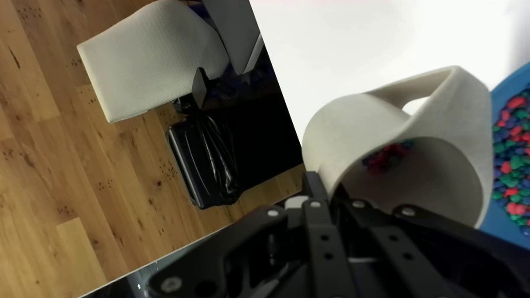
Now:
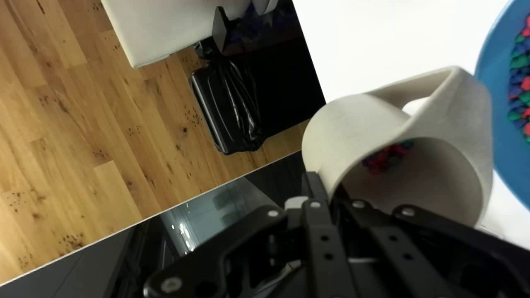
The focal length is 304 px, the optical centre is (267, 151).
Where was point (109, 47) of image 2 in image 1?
[84, 101]
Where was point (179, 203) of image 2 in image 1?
[148, 263]
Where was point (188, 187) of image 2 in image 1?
[159, 244]
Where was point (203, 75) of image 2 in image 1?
[180, 129]
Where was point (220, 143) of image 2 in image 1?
[195, 197]
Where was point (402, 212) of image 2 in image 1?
on the gripper
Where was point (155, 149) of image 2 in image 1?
[126, 204]
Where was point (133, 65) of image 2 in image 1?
[109, 120]
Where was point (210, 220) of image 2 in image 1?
hidden
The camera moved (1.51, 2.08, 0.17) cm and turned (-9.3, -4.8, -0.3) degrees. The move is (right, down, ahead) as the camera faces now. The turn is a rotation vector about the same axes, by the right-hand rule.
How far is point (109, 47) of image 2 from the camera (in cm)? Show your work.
In image 1: (84, 101)
Lens distortion: small
With the camera's turn undone = (84, 101) rotated by (9.3, 4.8, 0.3) degrees = (111, 51)
Shift in y = 51 - 47 = 4 px, too small to triangulate
Estimated depth ≈ 169.5 cm
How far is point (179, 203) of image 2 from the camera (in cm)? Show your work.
In image 1: (148, 263)
Lens distortion: small
With the camera's turn undone = (148, 263) rotated by (9.3, 4.8, 0.3) degrees = (181, 207)
Shift in y = 207 - 203 = 4 px, too small to triangulate
Estimated depth ≈ 181.4 cm
